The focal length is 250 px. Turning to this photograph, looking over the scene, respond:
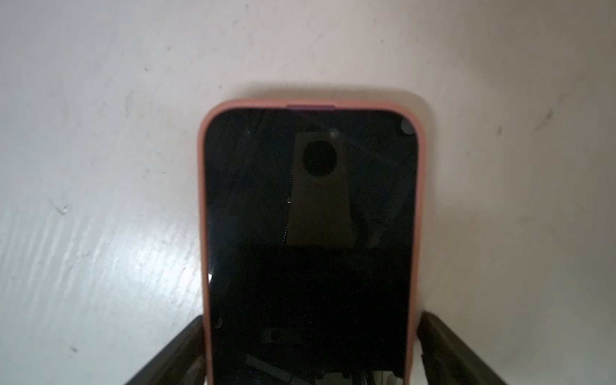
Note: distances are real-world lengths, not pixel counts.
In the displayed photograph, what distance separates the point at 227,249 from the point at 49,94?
8.0 cm

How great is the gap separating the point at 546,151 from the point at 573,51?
0.112 feet

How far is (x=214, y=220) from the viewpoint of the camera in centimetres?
8.3

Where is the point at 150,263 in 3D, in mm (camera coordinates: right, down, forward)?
(-60, 25, 95)

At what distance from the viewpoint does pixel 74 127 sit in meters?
0.087

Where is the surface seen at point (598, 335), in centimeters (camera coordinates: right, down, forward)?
(11.9, 5.5, 9.8)

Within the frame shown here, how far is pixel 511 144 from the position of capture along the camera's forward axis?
9.0 centimetres

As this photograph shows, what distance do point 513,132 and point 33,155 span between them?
174 millimetres

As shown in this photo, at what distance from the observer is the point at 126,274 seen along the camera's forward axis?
95mm

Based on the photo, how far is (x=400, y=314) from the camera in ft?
0.282

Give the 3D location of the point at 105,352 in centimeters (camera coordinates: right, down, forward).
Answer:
(-8.0, 5.9, 9.9)

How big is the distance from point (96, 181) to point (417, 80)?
12.1 cm

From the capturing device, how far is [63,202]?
0.298 feet

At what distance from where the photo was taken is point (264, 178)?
0.267 ft

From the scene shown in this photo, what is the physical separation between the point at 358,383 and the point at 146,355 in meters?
0.084

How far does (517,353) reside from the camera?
0.099 m

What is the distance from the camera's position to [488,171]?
0.091 metres
